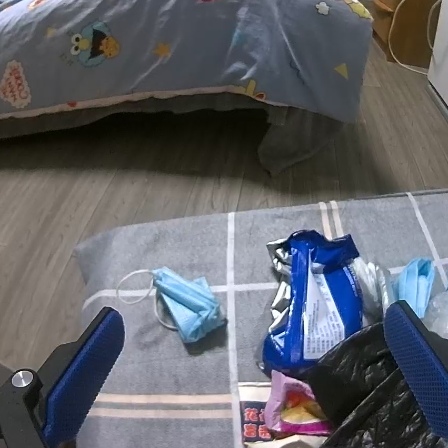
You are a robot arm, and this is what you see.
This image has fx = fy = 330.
> With the black plastic bag seen at [382, 436] as the destination, does the blue face mask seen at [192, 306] travel closer to the camera or farther from the camera?
Closer
> With the blue face mask as the reference, is the black plastic bag seen at [382, 436] down or up on screen?
Down
> I'm trying to figure out the layout here. Is the blue face mask on the left or the right of the black plastic bag seen at [382, 436] in the photo?
Left
> Is the blue face mask narrow enough for the jaws at an opening of 10 centimeters?
Yes
